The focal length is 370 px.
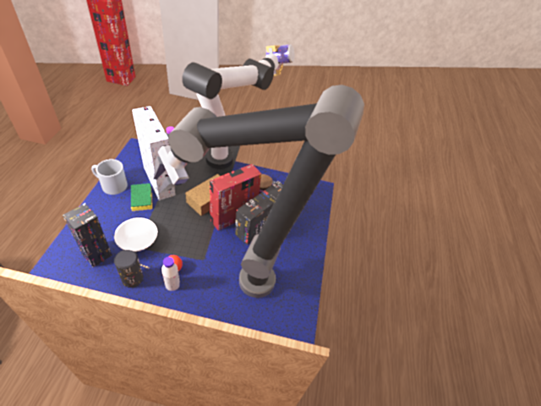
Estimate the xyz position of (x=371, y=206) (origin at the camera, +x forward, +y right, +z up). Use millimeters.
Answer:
(2671, 739, -28)

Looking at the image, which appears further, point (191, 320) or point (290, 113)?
point (191, 320)

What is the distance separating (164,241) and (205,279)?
0.211 meters

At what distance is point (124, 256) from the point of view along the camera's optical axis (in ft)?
3.531

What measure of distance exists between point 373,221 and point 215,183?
5.477 feet

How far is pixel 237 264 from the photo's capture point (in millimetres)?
1242

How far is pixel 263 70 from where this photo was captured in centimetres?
135.1

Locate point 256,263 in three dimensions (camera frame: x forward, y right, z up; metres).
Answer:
(1.035, -0.040, -0.171)

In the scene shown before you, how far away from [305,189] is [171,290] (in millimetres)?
611

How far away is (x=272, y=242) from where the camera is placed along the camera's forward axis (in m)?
0.964

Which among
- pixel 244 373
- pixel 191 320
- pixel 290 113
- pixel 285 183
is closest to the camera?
pixel 290 113

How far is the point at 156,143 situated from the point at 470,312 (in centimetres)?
204.1

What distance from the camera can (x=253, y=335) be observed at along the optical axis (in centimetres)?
90.5

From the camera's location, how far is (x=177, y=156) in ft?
2.896

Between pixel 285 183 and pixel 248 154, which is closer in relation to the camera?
pixel 285 183

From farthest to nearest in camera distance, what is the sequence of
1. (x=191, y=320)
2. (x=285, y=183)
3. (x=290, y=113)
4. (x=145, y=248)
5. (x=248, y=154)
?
1. (x=248, y=154)
2. (x=145, y=248)
3. (x=191, y=320)
4. (x=285, y=183)
5. (x=290, y=113)

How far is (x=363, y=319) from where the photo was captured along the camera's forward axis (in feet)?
6.829

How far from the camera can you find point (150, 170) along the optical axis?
134.0 cm

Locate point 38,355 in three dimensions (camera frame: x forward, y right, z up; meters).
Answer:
(1.770, -1.125, -0.740)

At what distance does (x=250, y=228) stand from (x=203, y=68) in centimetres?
54.1

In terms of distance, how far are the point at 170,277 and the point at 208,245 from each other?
0.218 meters

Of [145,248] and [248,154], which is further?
[248,154]

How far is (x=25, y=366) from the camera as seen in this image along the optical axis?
1.732 metres
